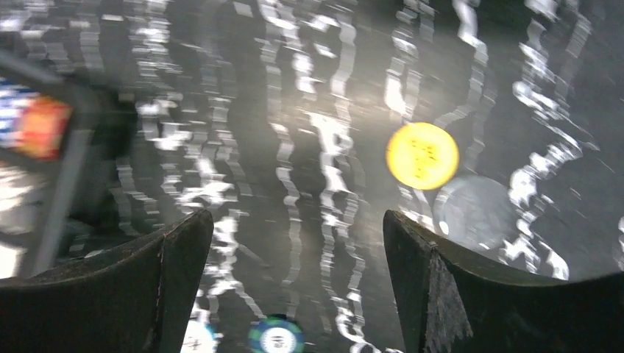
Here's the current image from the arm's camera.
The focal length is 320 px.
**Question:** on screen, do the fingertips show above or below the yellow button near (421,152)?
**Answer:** below

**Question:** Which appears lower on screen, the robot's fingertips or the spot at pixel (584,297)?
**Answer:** the spot at pixel (584,297)

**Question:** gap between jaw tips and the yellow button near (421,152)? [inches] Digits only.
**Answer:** 5.4

